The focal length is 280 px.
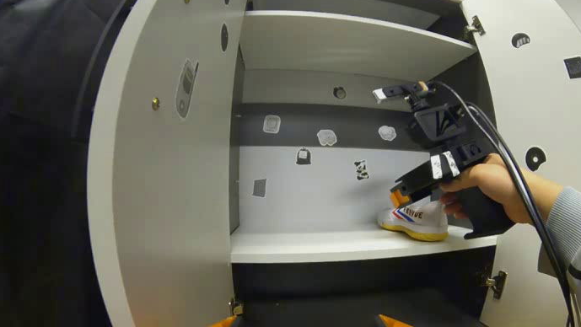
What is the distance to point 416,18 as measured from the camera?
567 mm

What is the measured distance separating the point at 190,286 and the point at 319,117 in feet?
1.91

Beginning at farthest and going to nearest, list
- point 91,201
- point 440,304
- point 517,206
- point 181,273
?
point 440,304
point 517,206
point 181,273
point 91,201

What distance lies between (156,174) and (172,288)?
78mm

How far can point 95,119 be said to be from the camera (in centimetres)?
9.1

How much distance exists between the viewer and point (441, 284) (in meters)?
0.54

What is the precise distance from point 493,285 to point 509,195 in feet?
0.90

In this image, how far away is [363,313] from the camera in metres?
0.47

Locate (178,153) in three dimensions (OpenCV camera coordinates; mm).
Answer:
(-75, -9, 170)

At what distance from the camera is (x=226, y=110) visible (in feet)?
1.12

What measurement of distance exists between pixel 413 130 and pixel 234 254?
12.44 inches

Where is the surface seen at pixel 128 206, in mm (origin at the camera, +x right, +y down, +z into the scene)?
(-72, 19, 103)

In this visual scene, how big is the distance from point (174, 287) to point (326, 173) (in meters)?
0.56

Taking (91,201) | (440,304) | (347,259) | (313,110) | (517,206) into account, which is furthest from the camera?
(313,110)

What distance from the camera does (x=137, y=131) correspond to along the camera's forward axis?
0.371 feet

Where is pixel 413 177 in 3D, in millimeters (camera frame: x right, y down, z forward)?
(158, 17, 322)

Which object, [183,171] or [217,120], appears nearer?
[183,171]

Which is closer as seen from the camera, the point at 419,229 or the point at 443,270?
the point at 419,229

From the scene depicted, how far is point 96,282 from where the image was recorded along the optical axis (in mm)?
511

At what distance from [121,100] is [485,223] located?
1.214 ft

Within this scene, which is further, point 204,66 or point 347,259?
point 347,259

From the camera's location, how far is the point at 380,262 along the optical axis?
61.1 centimetres

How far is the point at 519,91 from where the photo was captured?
1.069 feet
